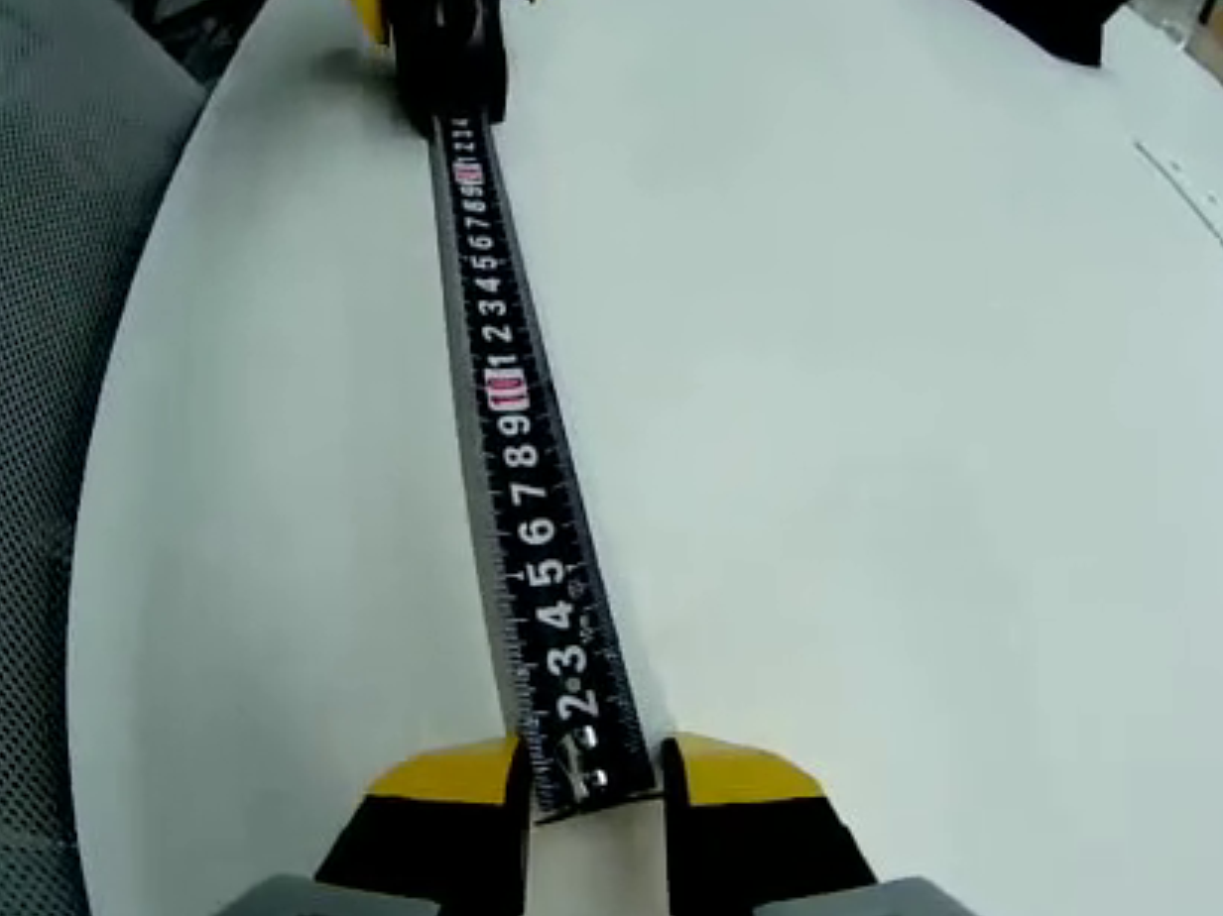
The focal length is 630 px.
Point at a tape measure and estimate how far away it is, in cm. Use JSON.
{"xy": [549, 614], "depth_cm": 13.5}
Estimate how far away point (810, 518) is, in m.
0.151
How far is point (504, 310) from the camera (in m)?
0.178
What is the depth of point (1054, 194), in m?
0.224
